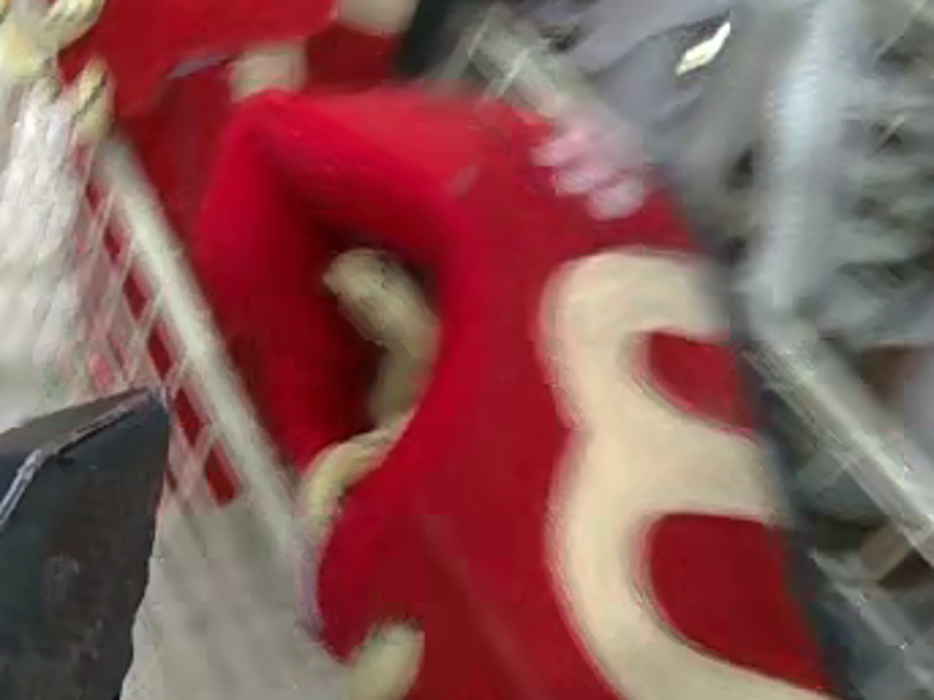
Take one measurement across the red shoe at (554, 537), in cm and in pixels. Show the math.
Actual size ≈ 5.2 cm
Endpoints: (320, 622), (763, 462)
Size in the image = √((763 − 320)² + (622 − 462)²) = 471 px
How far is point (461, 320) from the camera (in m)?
0.11
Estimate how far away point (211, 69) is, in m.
0.15
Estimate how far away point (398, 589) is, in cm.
10.3
